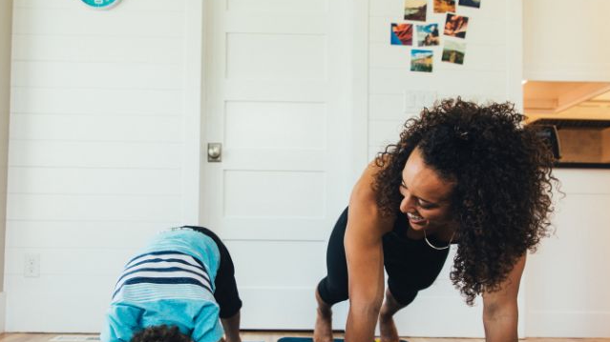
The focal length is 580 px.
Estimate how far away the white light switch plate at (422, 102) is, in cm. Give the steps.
Edge pixels: (404, 98), (437, 98)
True size ≈ 17.6 cm
Apparent size = 437 − 404 = 33 px
Depth = focal length × true size ÷ apparent size = 580 × 17.6 ÷ 33 = 309.3 cm
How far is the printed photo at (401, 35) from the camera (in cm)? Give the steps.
Edge pixels: (401, 22), (401, 45)
True size ≈ 12.5 cm
Apparent size = 45 − 22 = 23 px
Depth = focal length × true size ÷ apparent size = 580 × 12.5 ÷ 23 = 315.2 cm
